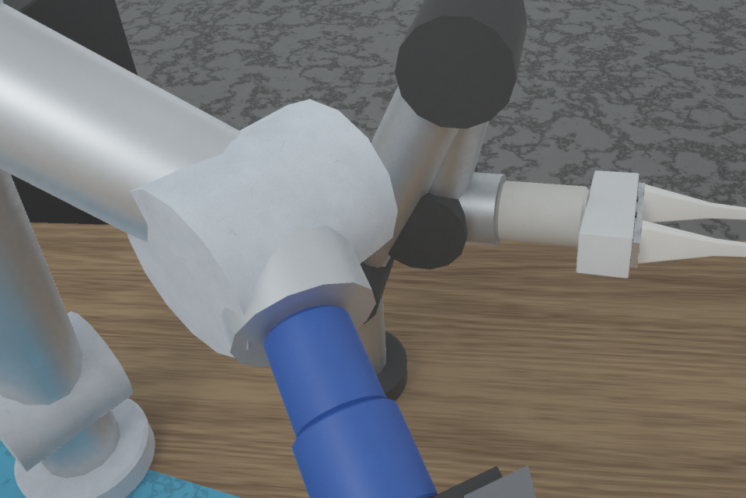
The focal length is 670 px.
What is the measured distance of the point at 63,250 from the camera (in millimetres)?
1022

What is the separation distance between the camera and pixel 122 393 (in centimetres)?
65.9

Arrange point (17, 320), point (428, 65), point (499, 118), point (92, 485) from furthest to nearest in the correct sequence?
point (499, 118) → point (92, 485) → point (17, 320) → point (428, 65)

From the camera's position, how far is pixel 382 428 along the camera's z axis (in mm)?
300

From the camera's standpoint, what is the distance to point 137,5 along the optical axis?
4.453 m

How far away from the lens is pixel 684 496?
67.0 centimetres

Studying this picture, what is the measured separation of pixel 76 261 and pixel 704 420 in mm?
868

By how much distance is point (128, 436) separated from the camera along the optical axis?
0.718m

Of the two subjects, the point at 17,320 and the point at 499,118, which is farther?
the point at 499,118

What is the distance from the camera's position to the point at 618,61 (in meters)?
3.456

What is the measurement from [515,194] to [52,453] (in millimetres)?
509

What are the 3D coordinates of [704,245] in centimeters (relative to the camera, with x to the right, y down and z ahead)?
(26.2, -0.3, 52.8)

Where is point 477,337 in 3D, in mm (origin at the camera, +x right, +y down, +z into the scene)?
(132, 112, 845)

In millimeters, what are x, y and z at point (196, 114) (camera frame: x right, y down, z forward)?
(-95, -72, 360)

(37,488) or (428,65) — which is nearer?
(428,65)

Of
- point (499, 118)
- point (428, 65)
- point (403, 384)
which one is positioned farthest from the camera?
point (499, 118)

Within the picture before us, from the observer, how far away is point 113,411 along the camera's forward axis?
2.440 feet

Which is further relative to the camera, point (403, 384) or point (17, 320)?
point (403, 384)

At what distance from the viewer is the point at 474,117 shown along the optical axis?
1.611ft

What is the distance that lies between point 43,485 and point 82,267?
39.0cm

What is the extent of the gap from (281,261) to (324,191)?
4.8 centimetres

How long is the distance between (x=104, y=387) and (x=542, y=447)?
1.492ft

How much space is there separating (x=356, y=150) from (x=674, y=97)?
3184 millimetres
